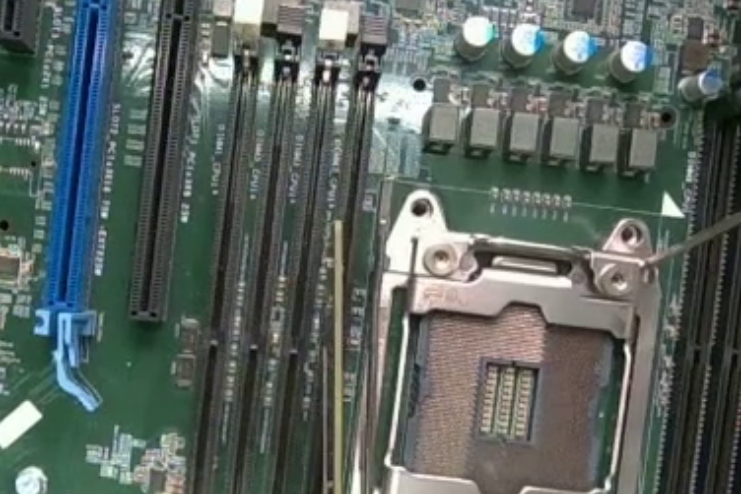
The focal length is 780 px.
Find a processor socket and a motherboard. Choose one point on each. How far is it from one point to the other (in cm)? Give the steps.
Processor socket: pixel (515, 380), depth: about 20.4 cm
Motherboard: pixel (166, 203), depth: about 19.5 cm
Difference in the image plane: about 10.1 cm
Depth difference = 20.4 - 19.5 = 0.9 cm
Straight-line distance = sqrt(difference in the image plane^2 + depth difference^2) = sqrt(10.1^2 + 0.9^2) = 10.1 cm
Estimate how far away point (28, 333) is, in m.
0.20
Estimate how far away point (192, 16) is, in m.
0.20
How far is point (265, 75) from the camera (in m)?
0.20
